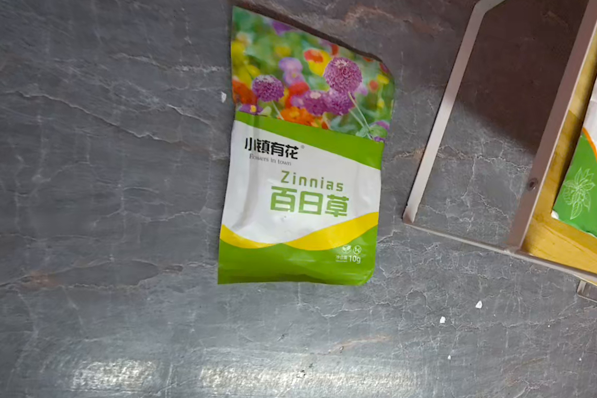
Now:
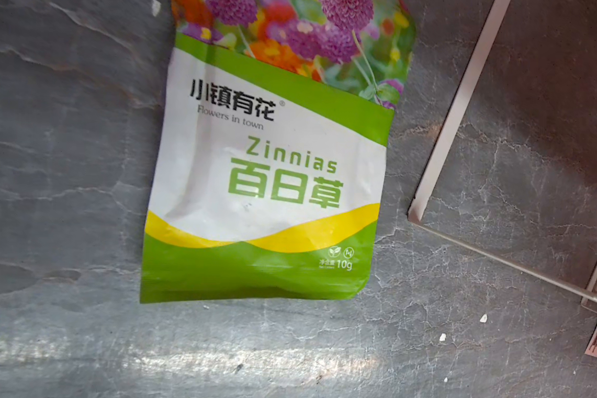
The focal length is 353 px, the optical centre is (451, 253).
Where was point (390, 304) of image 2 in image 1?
[394, 291]
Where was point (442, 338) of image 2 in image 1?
[442, 320]
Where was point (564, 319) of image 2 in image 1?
[561, 307]
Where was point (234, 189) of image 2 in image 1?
[274, 207]
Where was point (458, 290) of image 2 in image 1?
[452, 280]
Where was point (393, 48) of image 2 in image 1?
[378, 99]
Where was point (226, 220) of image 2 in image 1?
[270, 228]
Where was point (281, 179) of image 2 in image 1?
[304, 198]
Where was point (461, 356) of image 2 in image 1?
[461, 337]
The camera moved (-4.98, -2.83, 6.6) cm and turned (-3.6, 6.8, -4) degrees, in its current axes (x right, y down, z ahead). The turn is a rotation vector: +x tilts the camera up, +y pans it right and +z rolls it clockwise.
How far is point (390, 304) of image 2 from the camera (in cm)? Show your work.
Match in image 1: (394, 291)
Lens distortion: small
Without the rotation = (394, 291) rotated by (3.6, -6.8, 4) degrees = (349, 264)
Disparity in x = 349 - 390 = -41 px
Pixels from centre = 349 - 451 = -102 px
Depth = (focal length * move right - pixels from centre * move ahead) / disparity = (353 * (-4.98) - (-102) * 6.6) / (-41) = (-1757.94 - (-673.2)) / (-41) = -1084.74 / (-41) = 26.5 cm
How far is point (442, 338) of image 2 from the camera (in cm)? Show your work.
Match in image 1: (442, 320)
Lens distortion: small
Without the rotation = (442, 320) rotated by (3.6, -6.8, 4) degrees = (396, 296)
Disparity in x = 396 - 442 = -46 px
Pixels from centre = 396 - 451 = -55 px
Depth = (focal length * move right - pixels from centre * move ahead) / disparity = (353 * (-4.98) - (-55) * 6.6) / (-46) = (-1757.94 - (-363)) / (-46) = -1394.94 / (-46) = 30.3 cm
